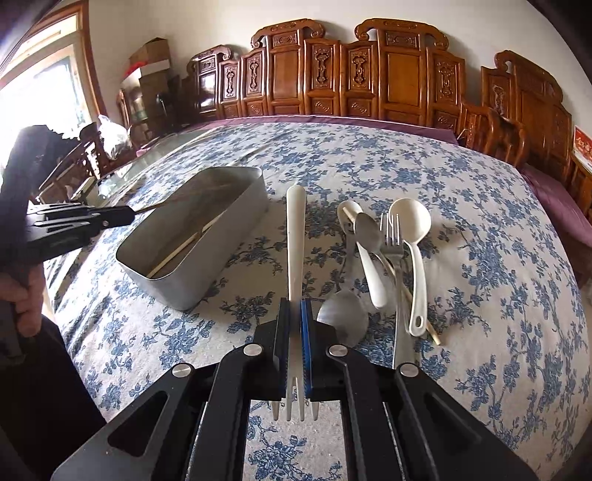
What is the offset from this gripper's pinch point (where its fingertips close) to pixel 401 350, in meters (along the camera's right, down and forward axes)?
(0.086, 0.046, 0.029)

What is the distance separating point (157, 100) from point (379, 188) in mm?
1895

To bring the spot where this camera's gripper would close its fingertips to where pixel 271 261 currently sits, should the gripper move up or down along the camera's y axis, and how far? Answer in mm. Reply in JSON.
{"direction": "up", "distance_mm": 24}

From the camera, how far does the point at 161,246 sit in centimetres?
28.0

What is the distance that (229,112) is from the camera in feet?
4.609

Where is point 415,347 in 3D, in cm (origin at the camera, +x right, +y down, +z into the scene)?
(10.1, 8.2, 15.9)

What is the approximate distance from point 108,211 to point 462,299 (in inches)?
14.09

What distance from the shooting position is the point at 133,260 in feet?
0.778

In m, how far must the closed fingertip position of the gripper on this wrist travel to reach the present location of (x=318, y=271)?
0.105

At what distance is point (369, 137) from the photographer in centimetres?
49.7

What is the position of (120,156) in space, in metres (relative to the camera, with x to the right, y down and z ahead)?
(-1.413, -0.757, 1.325)

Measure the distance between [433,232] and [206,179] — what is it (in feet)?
1.108

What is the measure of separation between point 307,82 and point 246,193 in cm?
123.4

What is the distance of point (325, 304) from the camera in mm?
188

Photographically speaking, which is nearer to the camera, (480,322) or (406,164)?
(480,322)

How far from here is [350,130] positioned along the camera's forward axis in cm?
54.8

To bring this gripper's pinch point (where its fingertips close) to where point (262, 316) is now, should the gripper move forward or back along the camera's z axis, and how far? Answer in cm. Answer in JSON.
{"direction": "forward", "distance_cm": 7.1}

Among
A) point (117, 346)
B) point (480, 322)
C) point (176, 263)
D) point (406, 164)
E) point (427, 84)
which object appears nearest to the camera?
point (480, 322)

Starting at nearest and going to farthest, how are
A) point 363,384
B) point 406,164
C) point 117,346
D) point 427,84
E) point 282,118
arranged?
point 363,384
point 117,346
point 406,164
point 427,84
point 282,118

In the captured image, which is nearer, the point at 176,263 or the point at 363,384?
the point at 363,384

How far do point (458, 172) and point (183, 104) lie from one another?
2.079 m

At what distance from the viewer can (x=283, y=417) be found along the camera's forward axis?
13.5cm

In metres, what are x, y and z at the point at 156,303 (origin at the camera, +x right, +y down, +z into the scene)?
(-0.157, 0.061, 0.221)

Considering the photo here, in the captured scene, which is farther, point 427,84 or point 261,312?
point 427,84

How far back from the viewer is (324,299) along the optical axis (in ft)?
0.675

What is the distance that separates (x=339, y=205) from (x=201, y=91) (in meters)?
1.840

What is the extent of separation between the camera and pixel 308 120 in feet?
3.452
